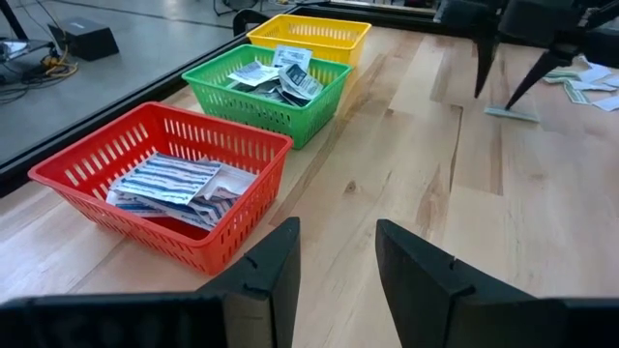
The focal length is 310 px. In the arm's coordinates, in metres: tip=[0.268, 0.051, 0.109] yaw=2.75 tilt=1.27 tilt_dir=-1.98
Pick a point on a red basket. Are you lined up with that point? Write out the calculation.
Red basket: pixel (166, 130)
Spot straight below the gripper: below the image
Error right in the image ≈ -0.144 m
Error up in the image ≈ 0.183 m
Image right, in the arm's axes = (cos(yaw), sin(yaw)) = (cos(2.75), sin(2.75)) = (-0.924, 0.382)
Image up, in the arm's axes = (-sin(yaw), cos(yaw)) = (-0.382, -0.924)
Move = error right × image right + error up × image up = -0.144 × (-0.924, 0.382) + 0.183 × (-0.382, -0.924) = (0.063, -0.224) m
Target = tip + move = (0.268, 0.051) + (0.063, -0.224) = (0.331, -0.173) m
Distance to move = √(0.063² + (-0.224)²) = 0.233 m
Lined up (within 0.02 m)? 0.233 ≥ 0.02, so no
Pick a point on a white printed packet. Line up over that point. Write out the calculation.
White printed packet: pixel (168, 178)
Spot straight below the gripper: below the image
Error right in the image ≈ -0.120 m
Error up in the image ≈ 0.118 m
Image right, in the arm's axes = (cos(yaw), sin(yaw)) = (cos(2.75), sin(2.75)) = (-0.924, 0.382)
Image up, in the arm's axes = (-sin(yaw), cos(yaw)) = (-0.382, -0.924)
Move = error right × image right + error up × image up = -0.120 × (-0.924, 0.382) + 0.118 × (-0.382, -0.924) = (0.066, -0.155) m
Target = tip + move = (0.268, 0.051) + (0.066, -0.155) = (0.334, -0.104) m
Distance to move = √(0.066² + (-0.155)²) = 0.168 m
Lined up to begin with (within 0.02 m)? 0.168 ≥ 0.02, so no
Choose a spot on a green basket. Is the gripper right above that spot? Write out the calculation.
Green basket: pixel (295, 121)
Spot straight below the gripper: below the image
Error right in the image ≈ -0.025 m
Error up in the image ≈ 0.196 m
Image right, in the arm's axes = (cos(yaw), sin(yaw)) = (cos(2.75), sin(2.75)) = (-0.924, 0.382)
Image up, in the arm's axes = (-sin(yaw), cos(yaw)) = (-0.382, -0.924)
Move = error right × image right + error up × image up = -0.025 × (-0.924, 0.382) + 0.196 × (-0.382, -0.924) = (-0.052, -0.191) m
Target = tip + move = (0.268, 0.051) + (-0.052, -0.191) = (0.216, -0.140) m
Distance to move = √((-0.052)² + (-0.191)²) = 0.198 m
Lined up (within 0.02 m)? 0.198 ≥ 0.02, so no
